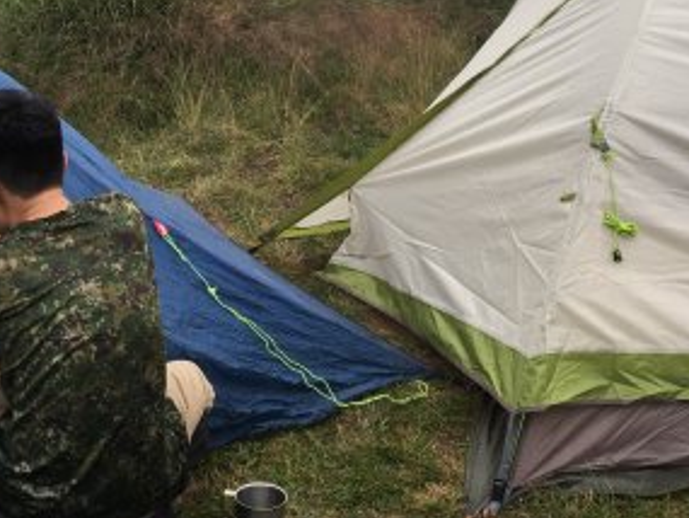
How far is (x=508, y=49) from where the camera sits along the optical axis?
3615mm

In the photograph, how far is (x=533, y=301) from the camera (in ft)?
10.2

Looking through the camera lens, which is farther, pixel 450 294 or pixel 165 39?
pixel 165 39

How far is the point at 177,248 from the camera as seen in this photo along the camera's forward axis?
10.8 ft

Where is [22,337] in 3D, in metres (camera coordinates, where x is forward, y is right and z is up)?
(2.14, -0.65, -0.16)

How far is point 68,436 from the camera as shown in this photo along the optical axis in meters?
2.17

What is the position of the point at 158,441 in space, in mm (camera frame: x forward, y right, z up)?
(2280, -398, -388)

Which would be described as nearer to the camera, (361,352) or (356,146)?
(361,352)

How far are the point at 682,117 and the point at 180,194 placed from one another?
2693mm

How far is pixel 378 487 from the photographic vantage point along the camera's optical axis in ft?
10.0

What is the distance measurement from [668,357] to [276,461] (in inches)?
46.2

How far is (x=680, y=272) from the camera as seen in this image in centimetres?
312

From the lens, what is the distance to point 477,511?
9.55 ft

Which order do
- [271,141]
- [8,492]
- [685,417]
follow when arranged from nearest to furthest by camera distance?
[8,492], [685,417], [271,141]

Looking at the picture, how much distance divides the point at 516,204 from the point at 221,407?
110cm

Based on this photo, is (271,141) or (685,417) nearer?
(685,417)

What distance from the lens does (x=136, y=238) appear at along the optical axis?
7.36 feet

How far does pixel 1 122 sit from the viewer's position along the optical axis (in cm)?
211

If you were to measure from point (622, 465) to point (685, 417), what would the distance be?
0.23m

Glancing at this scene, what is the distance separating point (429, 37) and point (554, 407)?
3.87 m

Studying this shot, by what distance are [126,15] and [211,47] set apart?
0.53 meters

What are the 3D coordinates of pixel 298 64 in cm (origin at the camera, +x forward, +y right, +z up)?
(623, -27, 116)

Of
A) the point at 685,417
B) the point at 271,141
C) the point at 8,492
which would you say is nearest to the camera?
the point at 8,492
